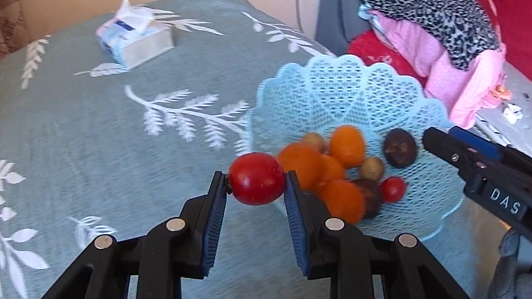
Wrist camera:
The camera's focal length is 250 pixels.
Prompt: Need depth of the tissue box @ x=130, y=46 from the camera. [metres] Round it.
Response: about 0.32 m

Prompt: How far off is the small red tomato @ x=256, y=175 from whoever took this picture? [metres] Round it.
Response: about 0.11 m

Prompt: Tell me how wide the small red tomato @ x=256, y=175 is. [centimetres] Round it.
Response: about 3 cm

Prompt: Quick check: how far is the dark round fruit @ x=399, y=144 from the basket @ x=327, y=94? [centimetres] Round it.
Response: about 10 cm

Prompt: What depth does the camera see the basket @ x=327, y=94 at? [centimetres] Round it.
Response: about 27 cm

